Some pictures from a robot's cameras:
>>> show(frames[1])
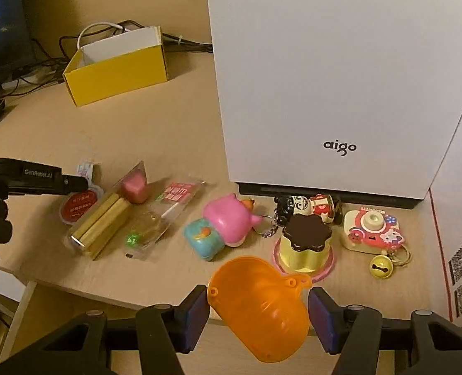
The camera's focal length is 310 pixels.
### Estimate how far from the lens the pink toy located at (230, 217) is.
26.2 cm

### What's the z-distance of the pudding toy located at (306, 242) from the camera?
22.4 cm

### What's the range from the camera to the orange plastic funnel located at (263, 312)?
12.0 cm

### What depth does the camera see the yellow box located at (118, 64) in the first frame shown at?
47.5 cm

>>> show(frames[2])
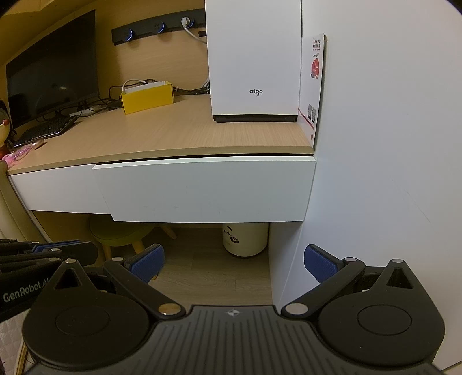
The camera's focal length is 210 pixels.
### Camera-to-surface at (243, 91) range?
47.9 cm

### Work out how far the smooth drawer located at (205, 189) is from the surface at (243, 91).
25.7 cm

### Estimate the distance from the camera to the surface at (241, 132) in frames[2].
46.6 cm

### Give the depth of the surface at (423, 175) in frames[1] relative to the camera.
24.9 cm

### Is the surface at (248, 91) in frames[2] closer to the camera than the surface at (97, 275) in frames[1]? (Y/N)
N

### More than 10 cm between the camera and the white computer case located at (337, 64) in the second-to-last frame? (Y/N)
Y

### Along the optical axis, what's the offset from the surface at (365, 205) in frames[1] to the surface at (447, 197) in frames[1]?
-7.6 cm

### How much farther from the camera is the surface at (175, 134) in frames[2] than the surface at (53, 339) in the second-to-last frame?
42.0 cm

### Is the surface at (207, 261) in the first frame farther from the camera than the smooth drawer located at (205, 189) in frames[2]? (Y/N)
N

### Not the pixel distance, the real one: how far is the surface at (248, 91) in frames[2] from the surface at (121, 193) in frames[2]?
40.2 cm

